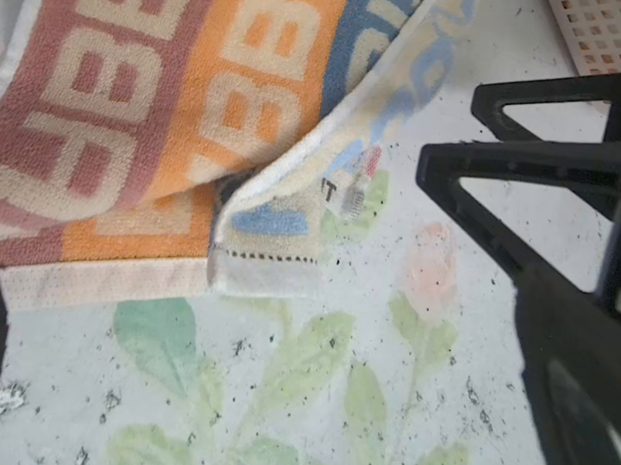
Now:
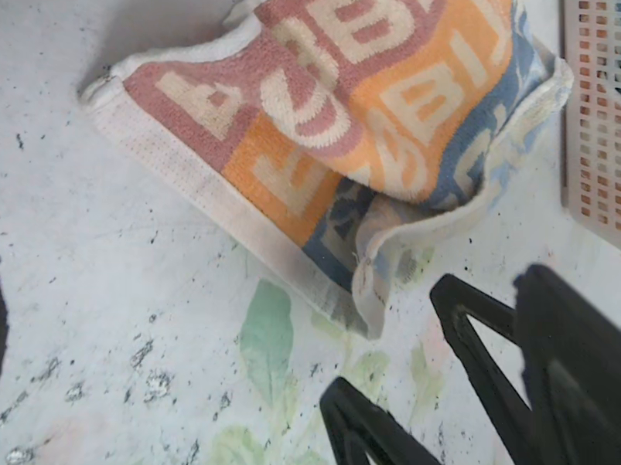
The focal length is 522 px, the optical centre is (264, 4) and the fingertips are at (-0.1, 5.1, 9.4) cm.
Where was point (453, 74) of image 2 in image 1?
out of view
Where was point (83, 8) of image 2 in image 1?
out of view
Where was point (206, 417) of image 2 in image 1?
[90, 421]
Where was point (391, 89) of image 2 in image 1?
[229, 42]
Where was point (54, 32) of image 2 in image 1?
out of view
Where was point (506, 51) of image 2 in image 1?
out of view
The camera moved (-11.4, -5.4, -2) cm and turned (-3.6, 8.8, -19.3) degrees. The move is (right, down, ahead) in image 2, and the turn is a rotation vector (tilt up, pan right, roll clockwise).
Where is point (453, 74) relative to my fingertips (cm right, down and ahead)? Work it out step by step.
Match in image 1: out of view, so can't triangulate
Depth by eye ~ 25.2 cm
Right of the camera ~ 9.1 cm
Down from the camera ~ 3.2 cm
From the fingertips = (right, down, depth) - fingertips = (9.1, 3.2, 25.2) - (-0.1, 5.1, 9.4) = (9.2, -1.9, 15.8) cm
If I closed now, would that point be between the fingertips? no
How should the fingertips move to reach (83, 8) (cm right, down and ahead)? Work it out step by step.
Match in image 1: out of view, so can't triangulate
Depth by eye ~ 16.9 cm
Right of the camera = (x - centre x) * depth / focal length = (83 - 264) * 16.9 / 522 = -5.9 cm
Down from the camera = (y - centre y) * depth / focal length = (8 - 4) * 16.9 / 522 = 0.1 cm
From the fingertips = (right, down, depth) - fingertips = (-5.9, 0.1, 16.9) - (-0.1, 5.1, 9.4) = (-5.8, -5.0, 7.5) cm
If I closed now, would that point be between the fingertips? no
